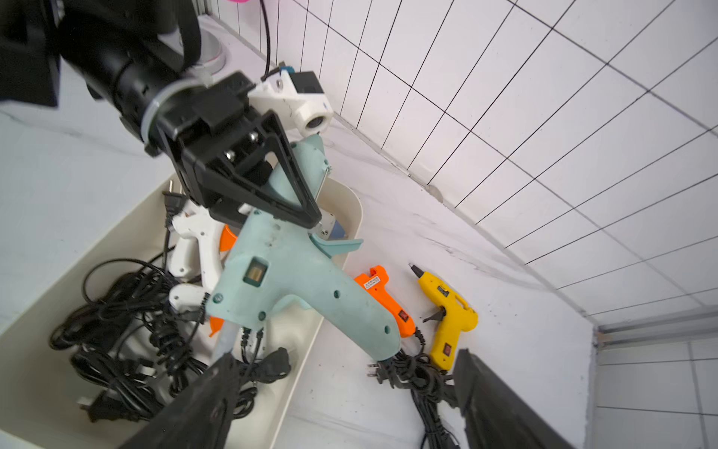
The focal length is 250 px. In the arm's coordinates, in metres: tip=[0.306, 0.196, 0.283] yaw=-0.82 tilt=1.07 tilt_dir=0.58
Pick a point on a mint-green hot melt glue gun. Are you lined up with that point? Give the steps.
Mint-green hot melt glue gun: pixel (291, 280)
Where the gripper would land if lowered straight down: (289, 390)
Error right in the image ≈ -0.023 m
Error up in the image ≈ 0.060 m
Image right, in the arm's axes = (cos(yaw), sin(yaw)) = (cos(-0.82), sin(-0.82)) = (0.682, -0.731)
Image up, in the arm's axes = (-sin(yaw), cos(yaw)) = (0.731, 0.682)
Move = error right × image right + error up × image up = -0.023 × (0.682, -0.731) + 0.060 × (0.731, 0.682) = (0.028, 0.058) m
Target = tip + move = (0.306, 0.196) + (0.028, 0.058) = (0.334, 0.254) m
Length of the move = √(0.028² + 0.058²) = 0.064 m
Lined up (within 0.02 m)? 0.064 ≥ 0.02, so no
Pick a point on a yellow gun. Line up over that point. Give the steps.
Yellow gun: pixel (447, 314)
Where the gripper would land if lowered straight down: (289, 390)
Error right in the image ≈ 0.233 m
Error up in the image ≈ 0.099 m
Image right, in the arm's axes = (cos(yaw), sin(yaw)) = (cos(-0.82), sin(-0.82)) = (0.682, -0.731)
Image up, in the arm's axes = (-sin(yaw), cos(yaw)) = (0.731, 0.682)
Move = error right × image right + error up × image up = 0.233 × (0.682, -0.731) + 0.099 × (0.731, 0.682) = (0.231, -0.103) m
Target = tip + move = (0.306, 0.196) + (0.231, -0.103) = (0.537, 0.093) m
Length of the move = √(0.231² + (-0.103)²) = 0.253 m
Already lined up (within 0.02 m)? 0.253 ≥ 0.02, so no
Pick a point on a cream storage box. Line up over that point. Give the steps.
Cream storage box: pixel (351, 205)
Where the gripper would land if lowered straight down: (289, 390)
Error right in the image ≈ 0.062 m
Error up in the image ≈ 0.238 m
Image right, in the arm's axes = (cos(yaw), sin(yaw)) = (cos(-0.82), sin(-0.82)) = (0.682, -0.731)
Image up, in the arm's axes = (-sin(yaw), cos(yaw)) = (0.731, 0.682)
Move = error right × image right + error up × image up = 0.062 × (0.682, -0.731) + 0.238 × (0.731, 0.682) = (0.216, 0.117) m
Target = tip + move = (0.306, 0.196) + (0.216, 0.117) = (0.522, 0.313) m
Length of the move = √(0.216² + 0.117²) = 0.246 m
Already lined up (within 0.02 m)? 0.246 ≥ 0.02, so no
